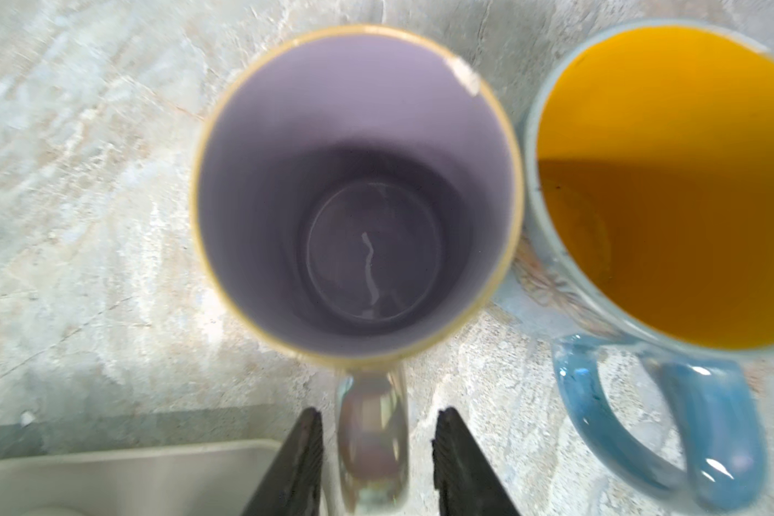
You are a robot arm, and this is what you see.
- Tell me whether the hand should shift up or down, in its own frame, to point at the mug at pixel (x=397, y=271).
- Down.
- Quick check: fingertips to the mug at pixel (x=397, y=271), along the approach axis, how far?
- Approx. 101 millimeters.
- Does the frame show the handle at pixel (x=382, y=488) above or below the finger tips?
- Below.
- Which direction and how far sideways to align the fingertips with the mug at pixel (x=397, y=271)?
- 13 millimeters to the right.
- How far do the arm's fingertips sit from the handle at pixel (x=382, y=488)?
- Approx. 14 millimeters.
